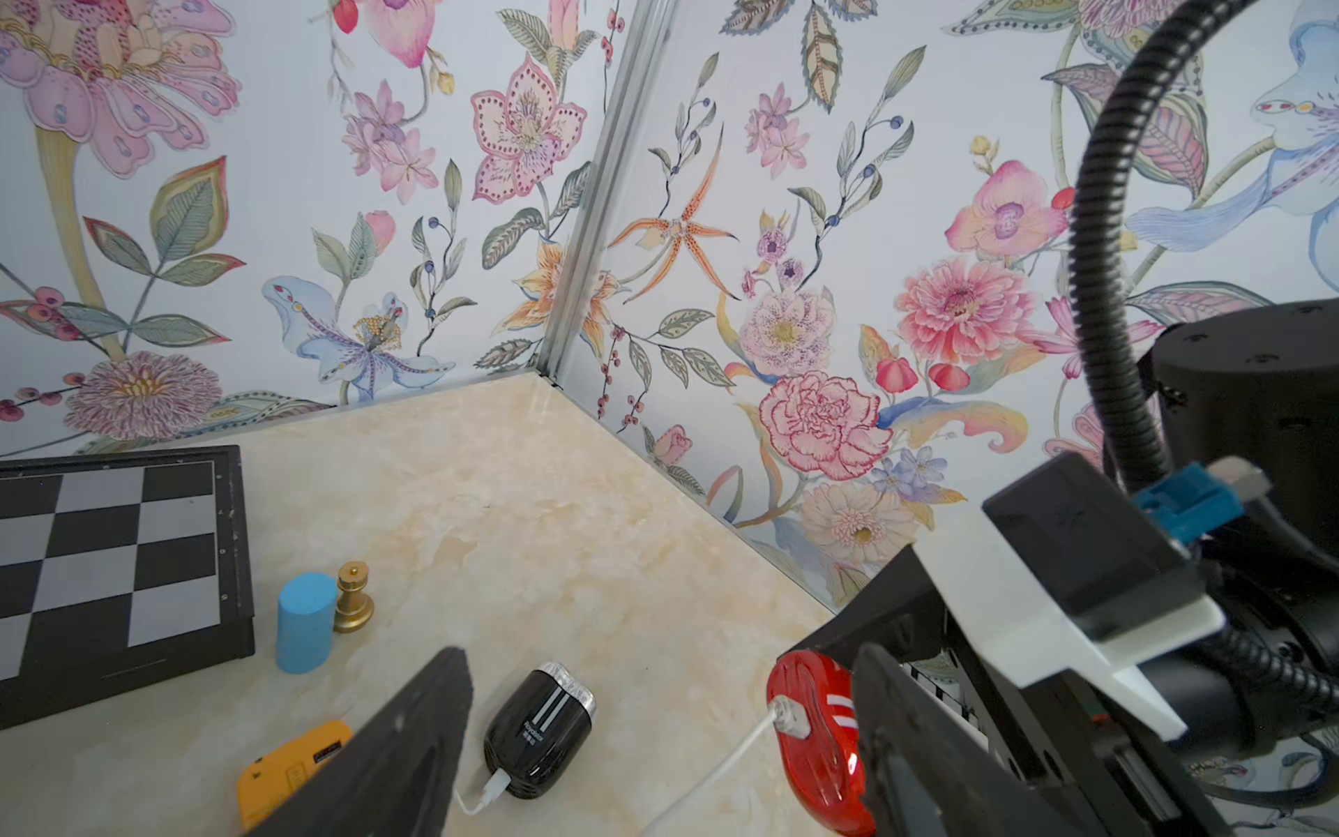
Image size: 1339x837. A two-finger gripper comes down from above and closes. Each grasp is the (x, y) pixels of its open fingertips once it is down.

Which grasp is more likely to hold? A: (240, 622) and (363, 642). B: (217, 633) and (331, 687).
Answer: A

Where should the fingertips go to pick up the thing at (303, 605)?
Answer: [[243, 612], [363, 649]]

